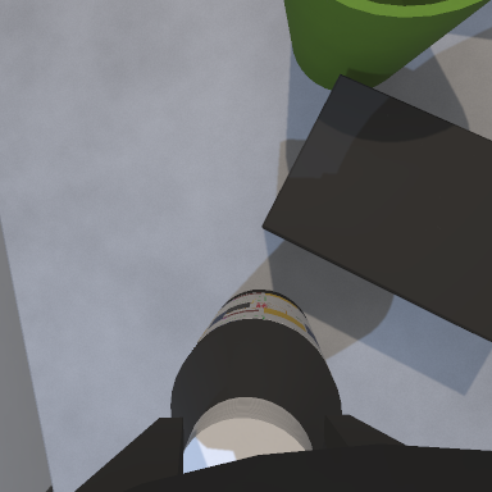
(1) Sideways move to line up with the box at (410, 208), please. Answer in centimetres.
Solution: 6.5 centimetres to the right.
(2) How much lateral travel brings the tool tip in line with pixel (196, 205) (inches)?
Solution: 0.5 inches to the left, more or less.
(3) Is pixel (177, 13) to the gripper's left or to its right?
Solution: Left for pixel (177, 13).
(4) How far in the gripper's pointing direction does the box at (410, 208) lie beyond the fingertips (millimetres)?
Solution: 86 millimetres along the approach axis.
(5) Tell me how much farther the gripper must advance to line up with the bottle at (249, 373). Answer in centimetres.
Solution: About 2.8 centimetres, forward only.
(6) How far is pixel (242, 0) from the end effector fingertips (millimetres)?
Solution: 218 millimetres from the fingertips.
